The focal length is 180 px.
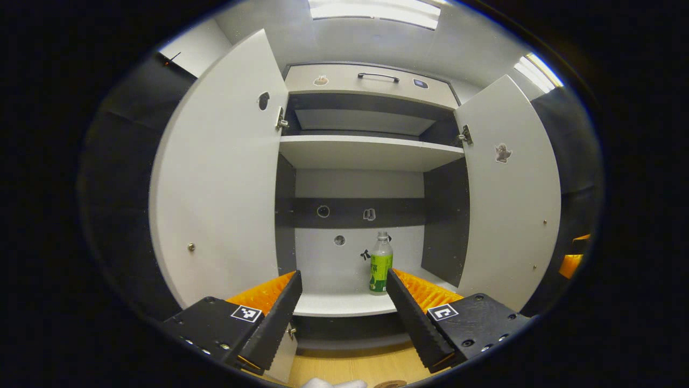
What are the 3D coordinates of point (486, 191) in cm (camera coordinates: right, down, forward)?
(31.4, -1.6, 30.2)

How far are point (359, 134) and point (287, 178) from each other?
0.317 m

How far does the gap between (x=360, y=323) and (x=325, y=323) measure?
125 mm

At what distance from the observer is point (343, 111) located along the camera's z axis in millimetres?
433

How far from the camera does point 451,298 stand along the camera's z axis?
79 mm

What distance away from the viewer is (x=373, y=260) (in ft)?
1.399

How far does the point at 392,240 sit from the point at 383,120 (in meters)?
0.464

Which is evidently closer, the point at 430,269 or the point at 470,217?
the point at 470,217

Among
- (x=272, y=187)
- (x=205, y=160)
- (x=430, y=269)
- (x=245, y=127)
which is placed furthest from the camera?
(x=430, y=269)

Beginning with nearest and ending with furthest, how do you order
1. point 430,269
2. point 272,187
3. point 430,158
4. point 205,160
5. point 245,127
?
point 205,160 → point 245,127 → point 272,187 → point 430,158 → point 430,269

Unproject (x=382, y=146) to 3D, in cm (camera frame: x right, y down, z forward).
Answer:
(7.5, -12.4, 35.9)

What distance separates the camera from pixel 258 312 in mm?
65

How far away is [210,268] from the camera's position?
0.387 feet

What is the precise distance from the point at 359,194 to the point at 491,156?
1.401ft

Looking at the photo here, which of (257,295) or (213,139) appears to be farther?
(213,139)

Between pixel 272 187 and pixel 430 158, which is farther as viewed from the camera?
pixel 430 158

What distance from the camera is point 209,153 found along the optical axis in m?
0.123

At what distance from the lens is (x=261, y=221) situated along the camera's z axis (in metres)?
0.257

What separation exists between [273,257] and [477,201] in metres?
0.470

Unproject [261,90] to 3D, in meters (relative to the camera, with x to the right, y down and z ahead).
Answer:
(-0.133, -0.185, 0.193)

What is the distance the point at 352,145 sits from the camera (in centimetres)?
35.6

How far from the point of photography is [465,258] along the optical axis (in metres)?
0.354

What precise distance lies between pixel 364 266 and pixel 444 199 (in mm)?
377
